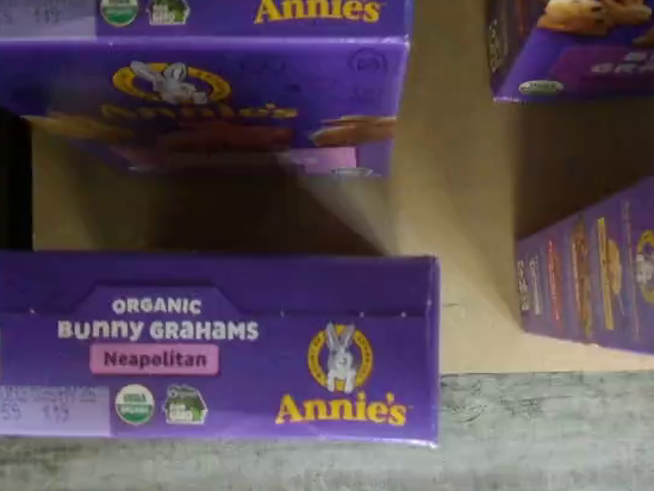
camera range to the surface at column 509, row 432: 43 cm
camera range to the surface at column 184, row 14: 19 cm
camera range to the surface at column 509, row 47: 33 cm
